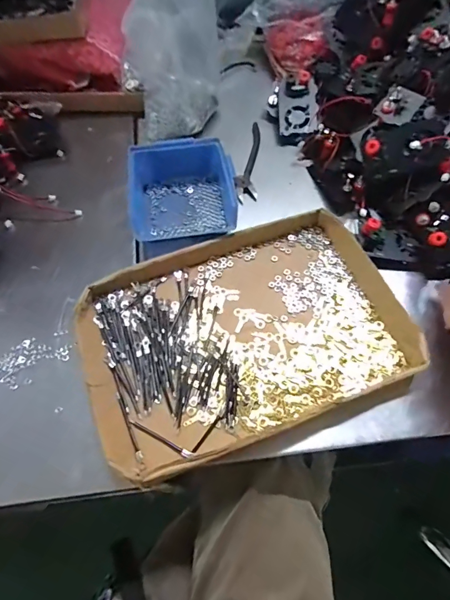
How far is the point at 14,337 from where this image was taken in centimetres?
43.7

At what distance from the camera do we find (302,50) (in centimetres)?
63.0

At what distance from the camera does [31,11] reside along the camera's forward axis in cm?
55.9

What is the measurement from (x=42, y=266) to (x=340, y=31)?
568 millimetres

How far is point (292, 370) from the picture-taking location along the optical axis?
419mm

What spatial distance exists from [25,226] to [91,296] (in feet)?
0.55

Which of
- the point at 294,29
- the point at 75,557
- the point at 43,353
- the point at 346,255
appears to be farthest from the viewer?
the point at 75,557

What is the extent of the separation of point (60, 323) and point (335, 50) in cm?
58.1

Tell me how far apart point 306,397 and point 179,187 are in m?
0.33

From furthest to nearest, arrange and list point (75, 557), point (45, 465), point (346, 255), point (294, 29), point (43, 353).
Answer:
1. point (75, 557)
2. point (294, 29)
3. point (346, 255)
4. point (43, 353)
5. point (45, 465)

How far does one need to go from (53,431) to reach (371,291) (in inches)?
14.95

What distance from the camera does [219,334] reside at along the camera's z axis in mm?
440

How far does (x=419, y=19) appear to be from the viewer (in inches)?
22.38

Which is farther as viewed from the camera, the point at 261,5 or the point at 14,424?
the point at 261,5

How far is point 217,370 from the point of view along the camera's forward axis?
417mm

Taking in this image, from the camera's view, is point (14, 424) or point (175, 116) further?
point (175, 116)

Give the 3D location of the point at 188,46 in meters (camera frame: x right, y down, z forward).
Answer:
(-0.049, -0.343, 0.527)

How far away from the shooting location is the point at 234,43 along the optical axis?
655mm

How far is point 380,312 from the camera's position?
1.464 feet

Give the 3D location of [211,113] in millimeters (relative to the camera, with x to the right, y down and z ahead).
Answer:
(-21, -292, 607)

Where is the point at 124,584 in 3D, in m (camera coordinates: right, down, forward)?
(-0.121, 0.343, 0.468)

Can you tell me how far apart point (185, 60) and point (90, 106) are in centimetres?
16.7

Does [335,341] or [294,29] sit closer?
[335,341]
